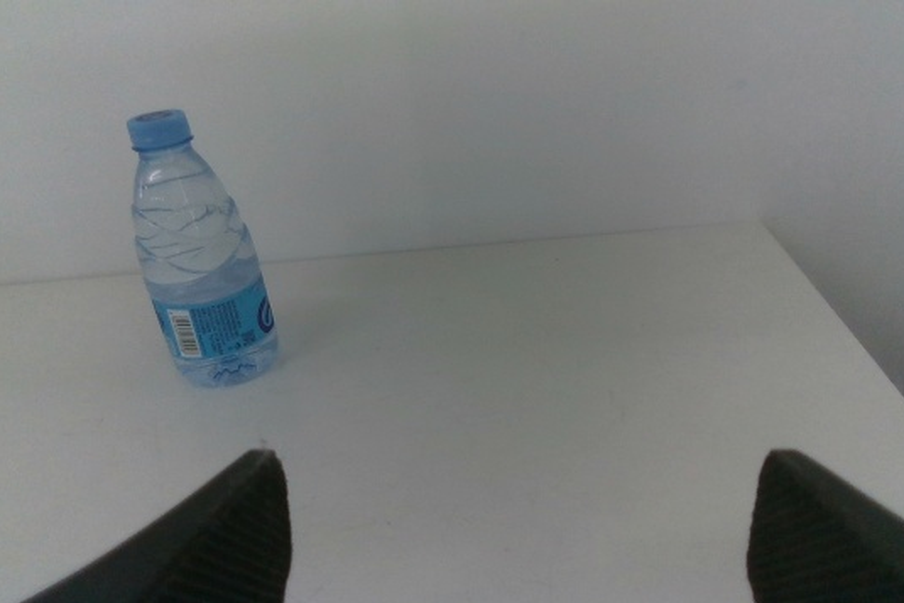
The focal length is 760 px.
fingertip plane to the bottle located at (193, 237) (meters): 0.323
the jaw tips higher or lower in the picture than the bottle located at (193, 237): lower
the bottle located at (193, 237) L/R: left
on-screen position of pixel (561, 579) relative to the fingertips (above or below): below
